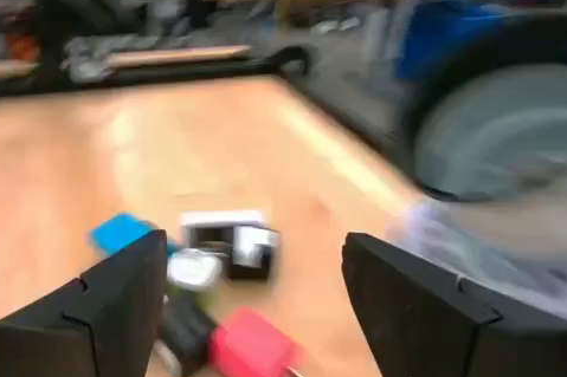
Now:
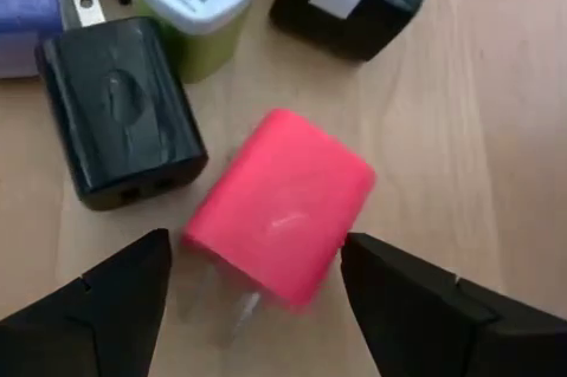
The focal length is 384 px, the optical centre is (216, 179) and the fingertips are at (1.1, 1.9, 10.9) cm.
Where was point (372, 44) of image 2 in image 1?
[267, 270]
